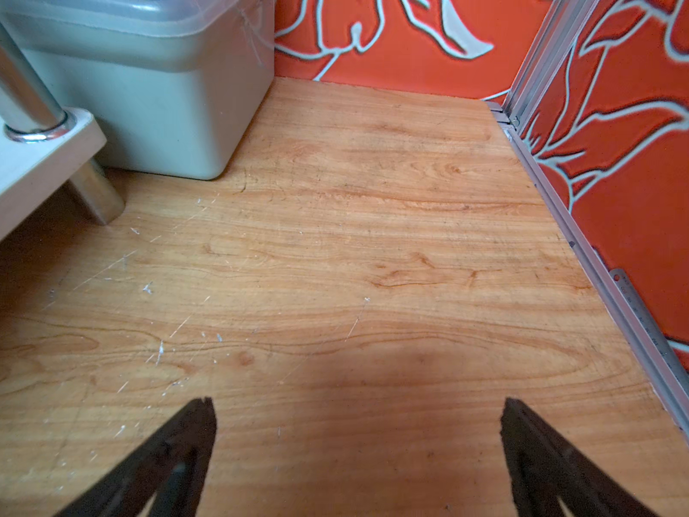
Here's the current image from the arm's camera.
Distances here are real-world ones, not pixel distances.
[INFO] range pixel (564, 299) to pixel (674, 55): 233 millimeters
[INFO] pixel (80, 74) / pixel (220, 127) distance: 80 millimeters
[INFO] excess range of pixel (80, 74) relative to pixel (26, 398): 29 millimeters
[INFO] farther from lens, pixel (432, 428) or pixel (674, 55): pixel (674, 55)
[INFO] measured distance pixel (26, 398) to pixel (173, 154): 162 millimeters
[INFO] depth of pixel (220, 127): 230 millimeters
